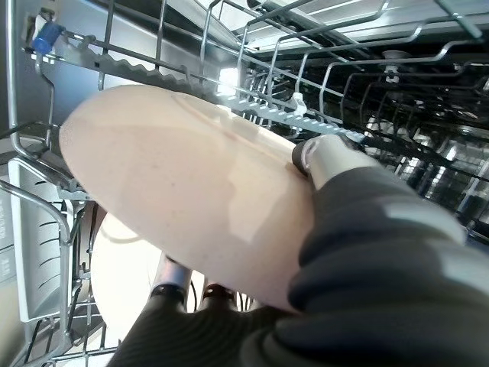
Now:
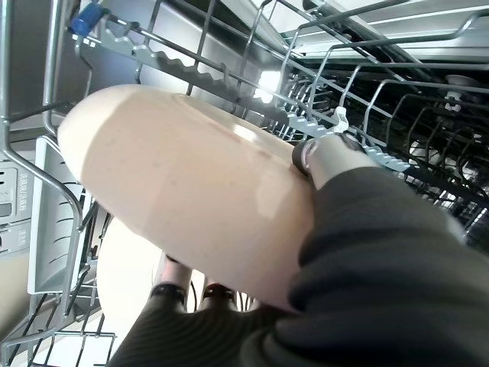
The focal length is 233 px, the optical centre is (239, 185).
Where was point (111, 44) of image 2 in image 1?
[75, 58]
